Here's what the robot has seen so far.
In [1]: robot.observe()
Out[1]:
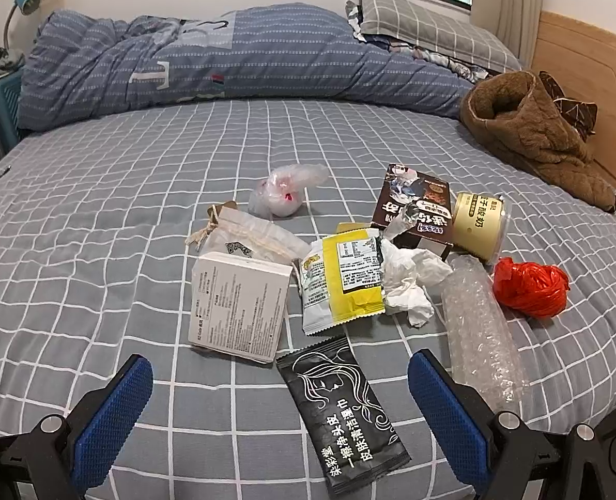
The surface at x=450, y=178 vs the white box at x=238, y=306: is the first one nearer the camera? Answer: No
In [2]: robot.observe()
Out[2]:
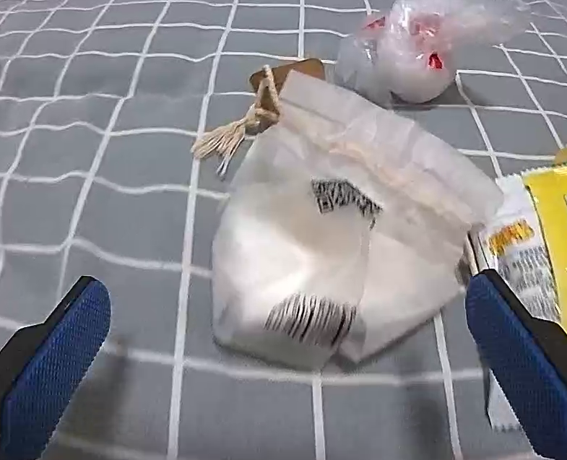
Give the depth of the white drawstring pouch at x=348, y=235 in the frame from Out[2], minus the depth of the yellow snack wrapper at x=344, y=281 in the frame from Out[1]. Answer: -12.1 cm
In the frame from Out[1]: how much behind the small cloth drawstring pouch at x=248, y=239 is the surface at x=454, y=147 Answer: 38.6 cm
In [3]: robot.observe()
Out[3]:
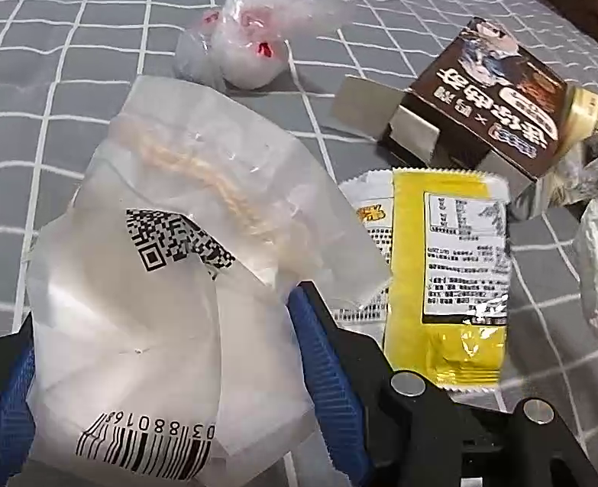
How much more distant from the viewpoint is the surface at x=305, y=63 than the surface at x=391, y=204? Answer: 10.6 cm
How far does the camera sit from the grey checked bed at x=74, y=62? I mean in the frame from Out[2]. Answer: 24.5 cm
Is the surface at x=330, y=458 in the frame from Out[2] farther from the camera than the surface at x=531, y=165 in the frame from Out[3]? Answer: No
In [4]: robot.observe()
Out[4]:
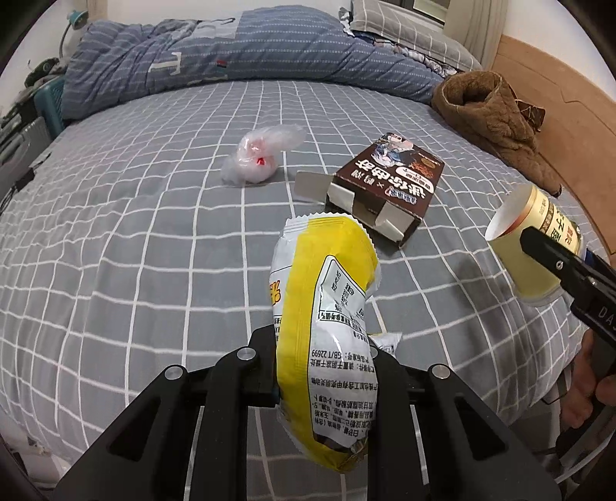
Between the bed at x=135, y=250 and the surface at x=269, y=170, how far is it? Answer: 16.4 cm
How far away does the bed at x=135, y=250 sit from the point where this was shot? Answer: 18.2 cm
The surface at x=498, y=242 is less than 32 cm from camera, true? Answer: Yes
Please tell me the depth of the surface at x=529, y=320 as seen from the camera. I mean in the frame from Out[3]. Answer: 22.0 cm
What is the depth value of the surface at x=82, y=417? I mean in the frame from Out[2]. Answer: 12.9 cm
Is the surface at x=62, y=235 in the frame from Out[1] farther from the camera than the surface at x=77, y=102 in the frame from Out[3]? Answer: Yes
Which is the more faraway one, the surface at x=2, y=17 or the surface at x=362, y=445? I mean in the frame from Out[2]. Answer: The surface at x=2, y=17
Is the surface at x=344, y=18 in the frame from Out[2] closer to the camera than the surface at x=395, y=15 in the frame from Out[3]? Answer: Yes
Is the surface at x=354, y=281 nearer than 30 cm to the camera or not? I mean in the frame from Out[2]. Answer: Yes
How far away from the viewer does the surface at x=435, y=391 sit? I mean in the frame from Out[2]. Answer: 14.9 cm
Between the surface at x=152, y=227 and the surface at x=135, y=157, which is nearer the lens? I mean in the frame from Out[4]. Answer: The surface at x=152, y=227
